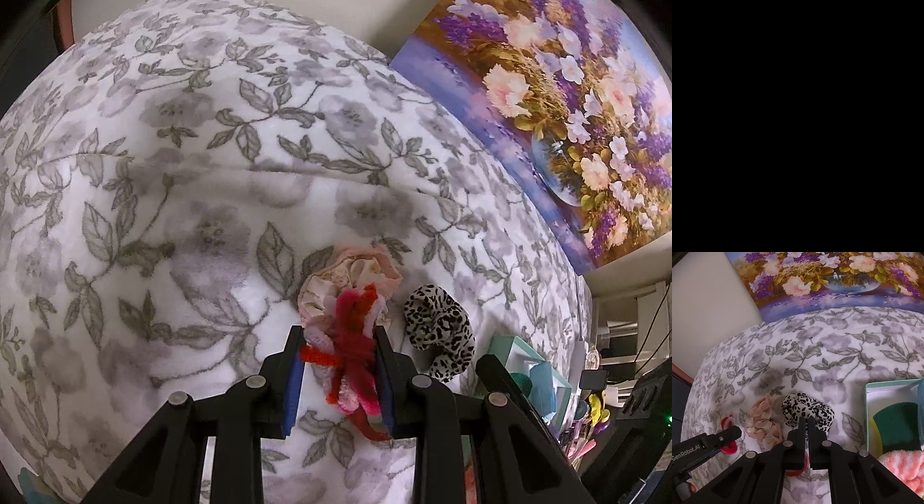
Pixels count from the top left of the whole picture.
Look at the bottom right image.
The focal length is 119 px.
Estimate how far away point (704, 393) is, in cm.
33.8
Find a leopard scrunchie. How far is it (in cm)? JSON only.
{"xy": [807, 409], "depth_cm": 15.1}
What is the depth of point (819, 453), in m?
0.07
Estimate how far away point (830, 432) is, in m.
0.16
